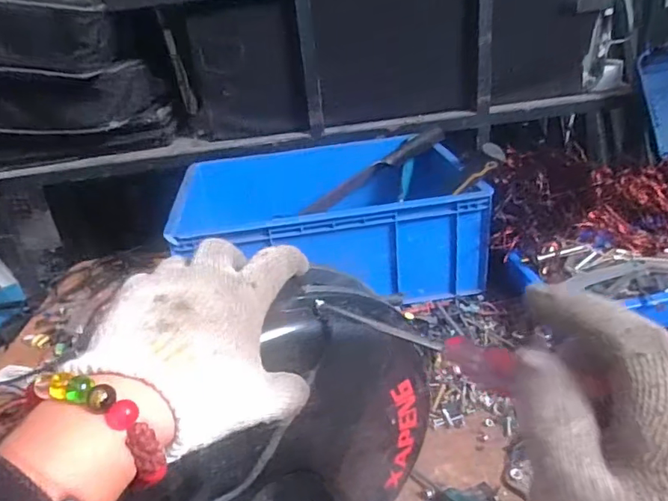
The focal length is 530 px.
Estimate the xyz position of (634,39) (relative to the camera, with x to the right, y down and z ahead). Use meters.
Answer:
(0.695, -0.489, 1.233)

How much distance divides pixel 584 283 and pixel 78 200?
145.7 centimetres

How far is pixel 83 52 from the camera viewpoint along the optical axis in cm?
99.4

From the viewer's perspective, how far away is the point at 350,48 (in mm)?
1123

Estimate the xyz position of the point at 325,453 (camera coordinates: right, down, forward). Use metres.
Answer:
(-0.006, 0.144, 0.375)

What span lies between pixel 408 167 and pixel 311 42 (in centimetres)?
33.7

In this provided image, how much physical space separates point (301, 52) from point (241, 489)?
37.15 inches

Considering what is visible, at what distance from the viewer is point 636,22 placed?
1.23m

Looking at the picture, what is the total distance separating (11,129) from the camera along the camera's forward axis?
1.11 meters

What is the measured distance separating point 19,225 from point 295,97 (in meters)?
1.07

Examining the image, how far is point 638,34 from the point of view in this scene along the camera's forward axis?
4.067 ft

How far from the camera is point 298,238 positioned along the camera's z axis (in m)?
0.75

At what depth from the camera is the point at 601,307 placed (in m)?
0.21

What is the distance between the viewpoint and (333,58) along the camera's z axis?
1119mm

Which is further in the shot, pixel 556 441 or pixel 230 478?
pixel 230 478

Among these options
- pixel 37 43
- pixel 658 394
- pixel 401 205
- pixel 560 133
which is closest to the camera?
pixel 658 394

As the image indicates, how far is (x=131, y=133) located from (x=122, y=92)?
0.09 meters

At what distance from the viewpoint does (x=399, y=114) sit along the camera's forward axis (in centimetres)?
119.9

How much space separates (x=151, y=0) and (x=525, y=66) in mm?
826

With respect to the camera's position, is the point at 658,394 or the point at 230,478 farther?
the point at 230,478

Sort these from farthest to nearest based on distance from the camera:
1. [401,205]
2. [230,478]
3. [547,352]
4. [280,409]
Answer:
1. [401,205]
2. [230,478]
3. [280,409]
4. [547,352]

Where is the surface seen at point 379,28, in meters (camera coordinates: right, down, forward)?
(0.096, -0.471, 1.118)
